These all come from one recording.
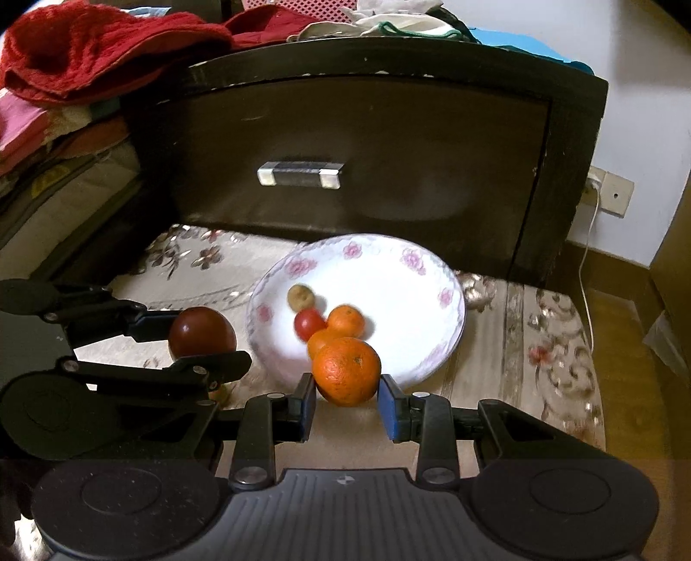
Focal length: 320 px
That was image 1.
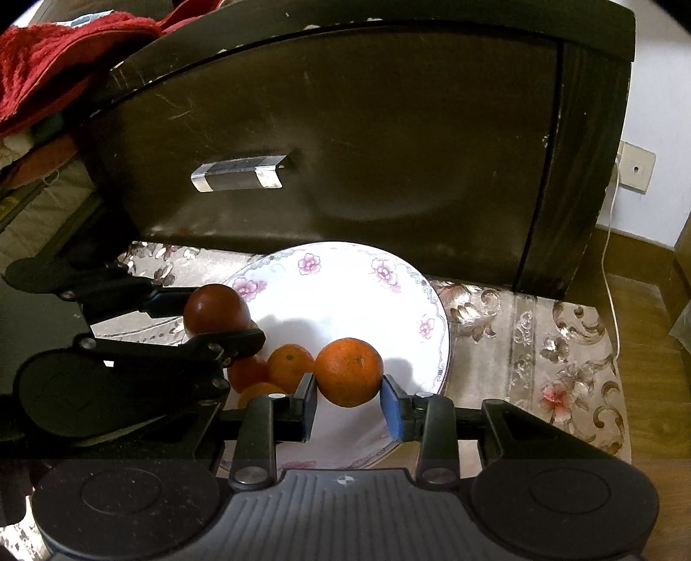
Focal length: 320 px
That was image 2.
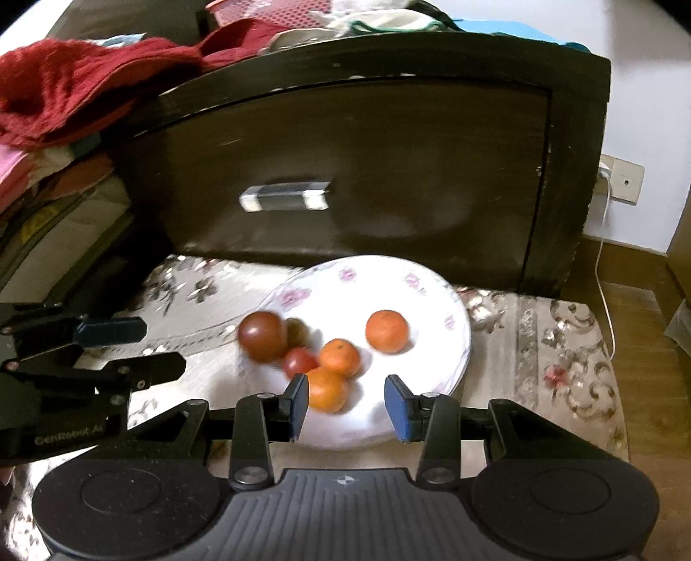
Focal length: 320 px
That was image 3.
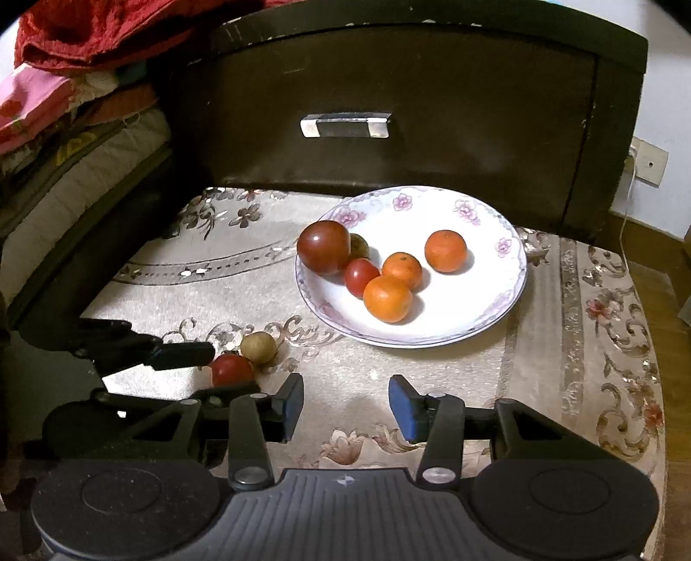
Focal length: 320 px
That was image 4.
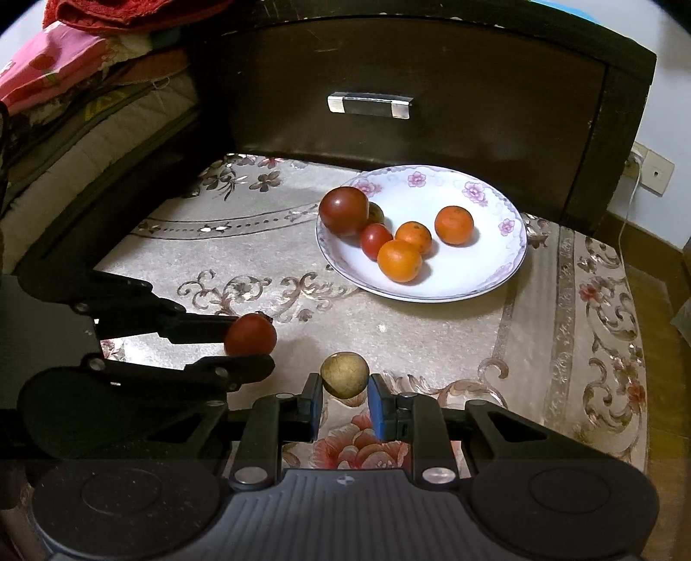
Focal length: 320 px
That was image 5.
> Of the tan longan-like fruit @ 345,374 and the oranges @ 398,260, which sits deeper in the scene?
oranges
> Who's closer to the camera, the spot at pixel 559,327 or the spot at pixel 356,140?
spot at pixel 559,327
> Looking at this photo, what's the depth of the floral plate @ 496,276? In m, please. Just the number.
0.220
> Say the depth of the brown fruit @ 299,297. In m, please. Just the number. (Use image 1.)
0.274
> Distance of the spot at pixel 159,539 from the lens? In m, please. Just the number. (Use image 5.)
0.034
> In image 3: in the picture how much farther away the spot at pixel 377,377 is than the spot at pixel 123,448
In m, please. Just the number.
0.186
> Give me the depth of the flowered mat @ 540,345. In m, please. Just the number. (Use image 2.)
0.194
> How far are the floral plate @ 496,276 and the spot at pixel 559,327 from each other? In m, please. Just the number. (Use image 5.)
0.070
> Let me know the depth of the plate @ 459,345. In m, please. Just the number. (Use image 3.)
0.215
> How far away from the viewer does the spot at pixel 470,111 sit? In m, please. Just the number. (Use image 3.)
0.186
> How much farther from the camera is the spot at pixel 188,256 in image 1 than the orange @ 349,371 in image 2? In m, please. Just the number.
0.249
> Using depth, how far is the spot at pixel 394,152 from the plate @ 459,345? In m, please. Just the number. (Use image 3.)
0.156
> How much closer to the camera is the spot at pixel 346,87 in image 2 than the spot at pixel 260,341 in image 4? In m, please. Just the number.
0.055
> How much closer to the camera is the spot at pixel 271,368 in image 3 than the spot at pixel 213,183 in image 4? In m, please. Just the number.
0.162
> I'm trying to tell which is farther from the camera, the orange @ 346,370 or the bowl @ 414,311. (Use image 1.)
bowl
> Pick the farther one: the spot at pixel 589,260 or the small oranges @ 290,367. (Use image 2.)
spot at pixel 589,260
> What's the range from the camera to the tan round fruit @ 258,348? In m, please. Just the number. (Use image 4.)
0.215
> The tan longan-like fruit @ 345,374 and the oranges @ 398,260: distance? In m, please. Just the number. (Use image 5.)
0.124
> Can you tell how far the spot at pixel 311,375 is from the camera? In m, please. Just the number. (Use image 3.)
0.217
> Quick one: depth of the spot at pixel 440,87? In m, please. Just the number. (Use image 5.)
0.246
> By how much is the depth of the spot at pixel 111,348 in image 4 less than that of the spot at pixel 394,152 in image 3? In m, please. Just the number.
0.086
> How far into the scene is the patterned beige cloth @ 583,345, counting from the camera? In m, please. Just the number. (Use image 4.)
0.192
